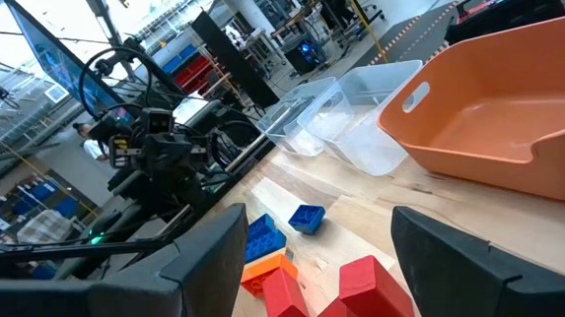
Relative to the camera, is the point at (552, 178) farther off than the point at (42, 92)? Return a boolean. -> False
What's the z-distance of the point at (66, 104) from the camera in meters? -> Roughly 4.31 m.
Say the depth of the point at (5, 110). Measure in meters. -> Roughly 4.03 m.
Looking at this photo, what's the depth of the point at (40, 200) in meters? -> Roughly 4.21 m.
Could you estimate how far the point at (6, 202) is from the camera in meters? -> Roughly 4.07 m.
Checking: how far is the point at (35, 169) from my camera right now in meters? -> Roughly 4.18 m.
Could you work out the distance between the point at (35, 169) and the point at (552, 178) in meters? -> Roughly 5.21 m.
